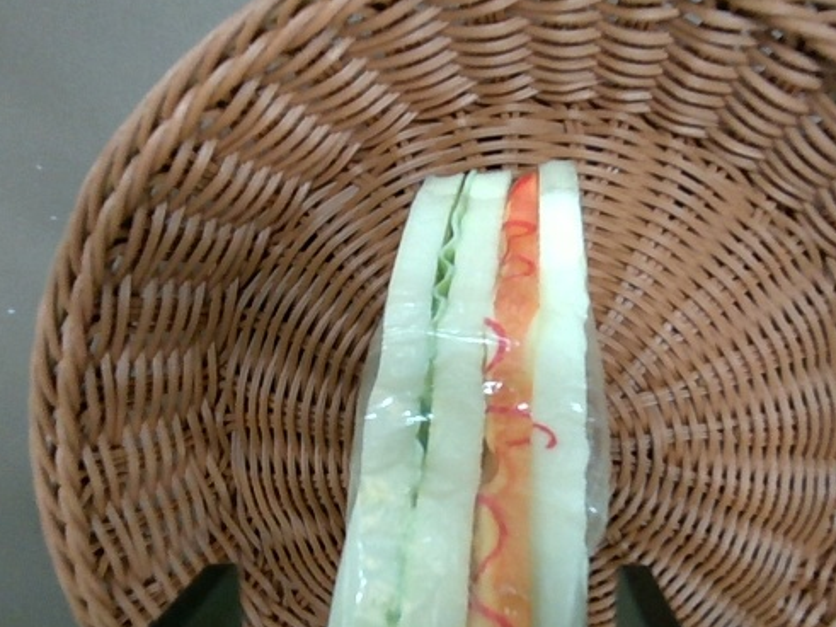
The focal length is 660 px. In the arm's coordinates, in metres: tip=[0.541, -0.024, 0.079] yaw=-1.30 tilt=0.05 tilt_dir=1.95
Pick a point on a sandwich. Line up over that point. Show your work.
Sandwich: at (470, 479)
Where the gripper would land: (434, 578)
Offset right in the picture ≈ 0.011 m
Offset up in the picture ≈ 0.033 m
Picture right, in the arm's axes = (cos(yaw), sin(yaw)) = (cos(-1.30), sin(-1.30)) = (0.267, -0.964)
Picture up, in the arm's axes = (-sin(yaw), cos(yaw)) = (0.964, 0.267)
Move = offset right × picture right + offset up × picture up = 0.011 × (0.267, -0.964) + 0.033 × (0.964, 0.267) = (0.035, -0.002) m
Target = tip + move = (0.541, -0.024) + (0.035, -0.002) = (0.576, -0.026) m
Length of the move = √(0.035² + (-0.002)²) = 0.035 m
Lined up before moving (within 0.02 m)? 0.035 ≥ 0.02, so no
